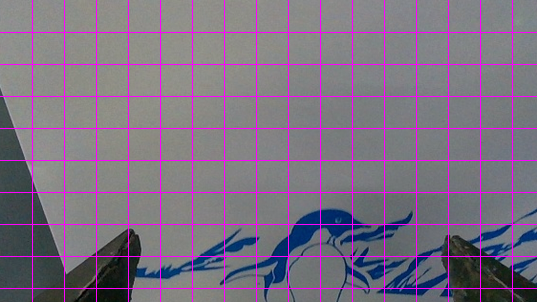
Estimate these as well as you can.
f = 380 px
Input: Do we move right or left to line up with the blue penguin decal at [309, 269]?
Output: Right.
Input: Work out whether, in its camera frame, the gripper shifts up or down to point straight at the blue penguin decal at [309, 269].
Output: Down.
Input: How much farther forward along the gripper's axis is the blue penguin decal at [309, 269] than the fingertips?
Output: Roughly 11.5 cm.
